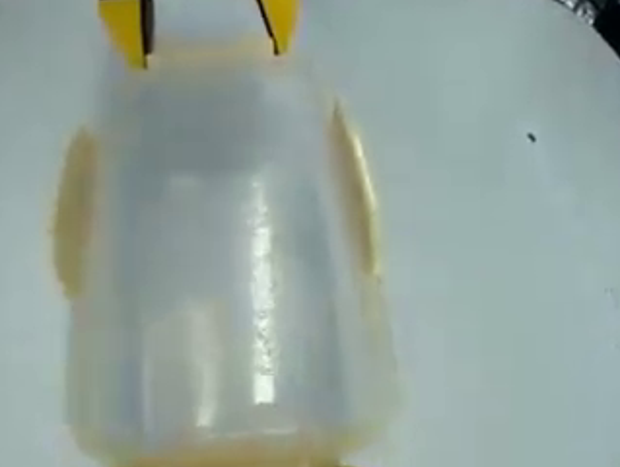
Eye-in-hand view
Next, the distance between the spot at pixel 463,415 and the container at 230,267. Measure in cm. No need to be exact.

Around 16 centimetres

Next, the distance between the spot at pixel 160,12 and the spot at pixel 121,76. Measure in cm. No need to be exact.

Around 11 centimetres

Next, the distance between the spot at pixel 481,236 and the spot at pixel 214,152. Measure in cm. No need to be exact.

Around 19 centimetres

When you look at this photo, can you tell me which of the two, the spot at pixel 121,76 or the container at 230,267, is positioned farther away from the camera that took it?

The spot at pixel 121,76

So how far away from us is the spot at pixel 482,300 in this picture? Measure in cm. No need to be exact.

Around 25 centimetres

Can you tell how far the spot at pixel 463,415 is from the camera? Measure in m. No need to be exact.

Around 0.21 metres

